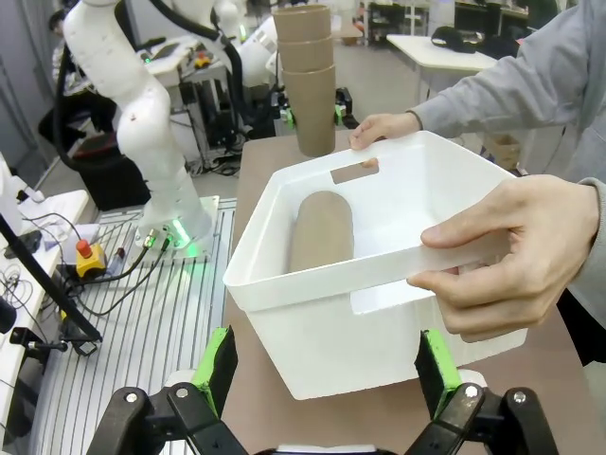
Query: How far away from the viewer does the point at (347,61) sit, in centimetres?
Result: Roughly 386.1 centimetres from the viewpoint.
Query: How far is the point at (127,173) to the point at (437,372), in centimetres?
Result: My estimate is 233.1 centimetres.
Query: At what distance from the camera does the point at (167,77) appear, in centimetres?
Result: Maybe 208.7 centimetres.
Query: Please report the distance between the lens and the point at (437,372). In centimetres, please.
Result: Depth: 10.3 centimetres.
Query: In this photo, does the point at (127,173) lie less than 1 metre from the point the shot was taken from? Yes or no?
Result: No.
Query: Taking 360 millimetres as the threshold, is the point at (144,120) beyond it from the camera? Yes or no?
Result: Yes.
